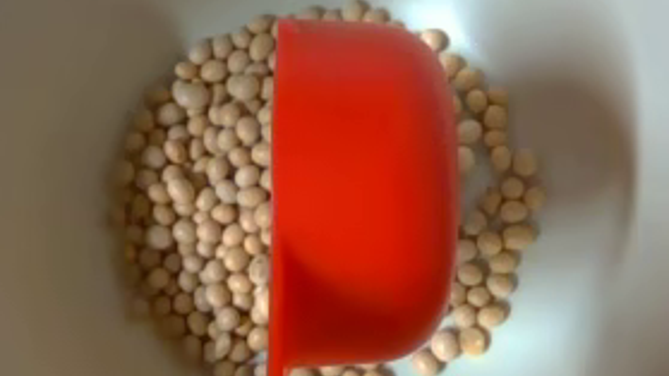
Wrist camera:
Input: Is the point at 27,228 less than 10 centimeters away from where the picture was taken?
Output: No
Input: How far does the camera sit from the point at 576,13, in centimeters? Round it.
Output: 18 centimeters
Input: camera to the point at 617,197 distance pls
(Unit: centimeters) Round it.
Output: 18 centimeters
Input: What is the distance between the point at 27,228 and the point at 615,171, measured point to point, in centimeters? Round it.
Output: 14 centimeters
